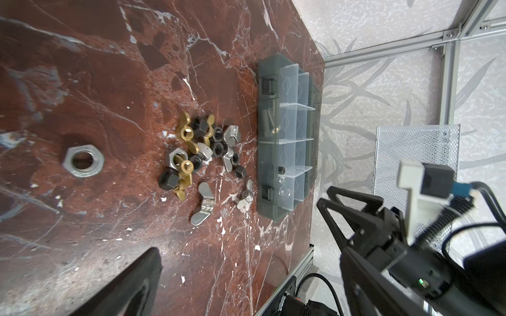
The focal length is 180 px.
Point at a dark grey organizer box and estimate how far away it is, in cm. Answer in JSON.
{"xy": [288, 92], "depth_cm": 36.9}
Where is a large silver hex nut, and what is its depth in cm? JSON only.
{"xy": [83, 162], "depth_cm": 15.0}
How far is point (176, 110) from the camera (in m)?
0.214
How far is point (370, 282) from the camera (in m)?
0.072
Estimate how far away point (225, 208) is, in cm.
30.0
